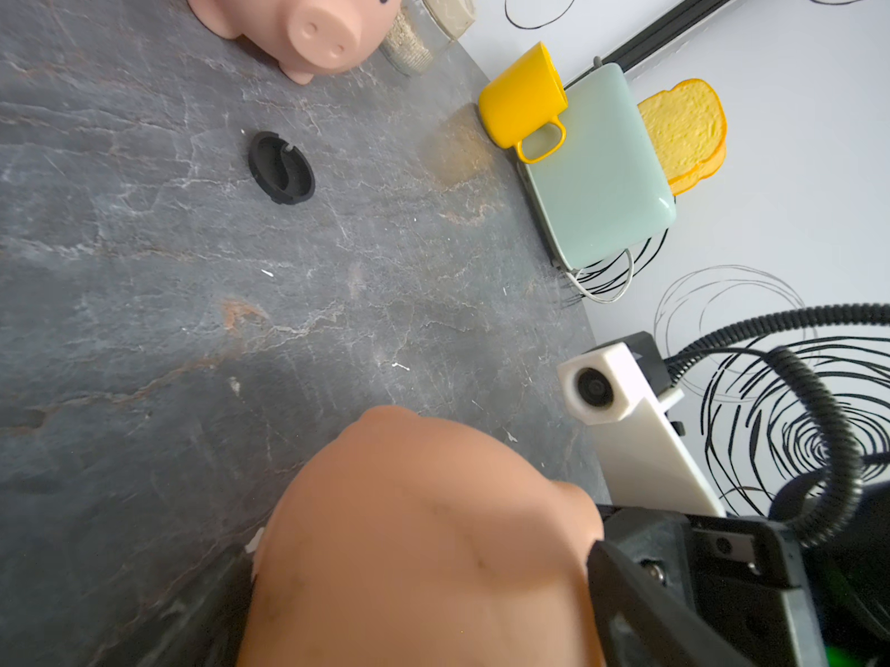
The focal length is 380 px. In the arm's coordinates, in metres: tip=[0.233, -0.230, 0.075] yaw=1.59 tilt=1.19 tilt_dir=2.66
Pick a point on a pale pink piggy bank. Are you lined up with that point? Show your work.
Pale pink piggy bank: at (321, 34)
Going straight down, the gripper lands at: (416, 547)
Error right in the image ≈ -0.037 m
Error up in the image ≈ 0.199 m
Image right, in the arm's axes = (cos(yaw), sin(yaw)) = (cos(1.59), sin(1.59)) = (-0.019, 1.000)
Image up, in the arm's axes = (-sin(yaw), cos(yaw)) = (-1.000, -0.019)
Move = error right · image right + error up · image up = -0.037 · (-0.019, 1.000) + 0.199 · (-1.000, -0.019) = (-0.198, -0.041) m
New position = tip + move = (0.233, -0.230) + (-0.198, -0.041) = (0.035, -0.271) m
Distance to move = √((-0.198)² + (-0.041)²) = 0.202 m
Lined up (within 0.02 m)? 0.202 ≥ 0.02, so no
